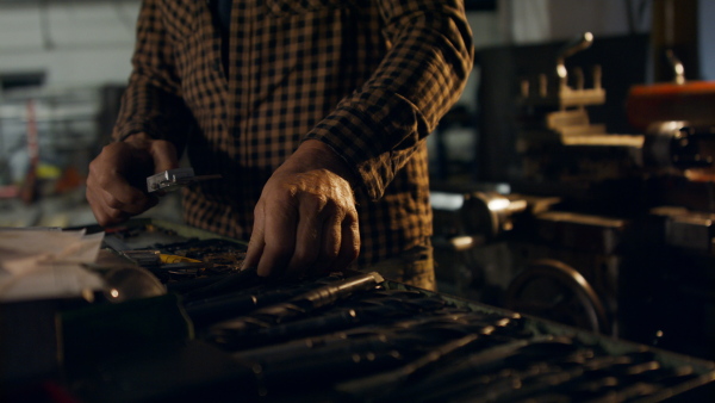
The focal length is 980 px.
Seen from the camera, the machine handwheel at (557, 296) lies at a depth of 1.68m.
